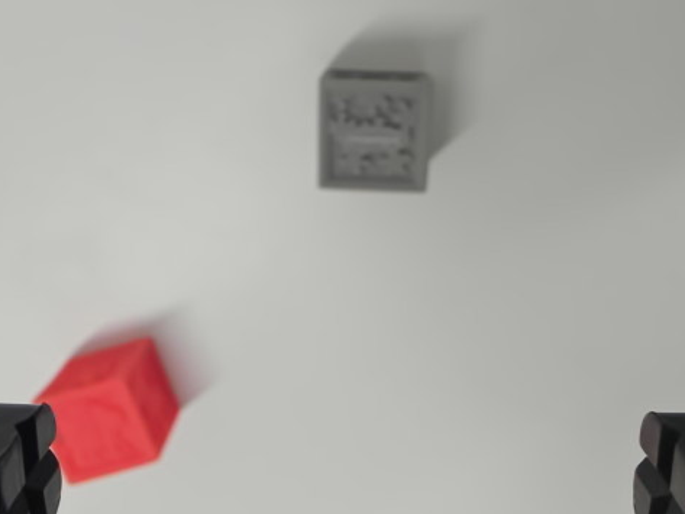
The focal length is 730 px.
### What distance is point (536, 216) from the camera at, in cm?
Point (536, 216) sits about 41.7 cm away.

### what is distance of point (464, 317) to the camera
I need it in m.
About 0.438 m from the camera.

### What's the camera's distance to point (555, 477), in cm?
The camera is 47.1 cm from point (555, 477).

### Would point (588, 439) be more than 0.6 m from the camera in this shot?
No.

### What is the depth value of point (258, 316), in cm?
Point (258, 316) sits about 44.3 cm away.

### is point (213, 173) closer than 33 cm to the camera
No.

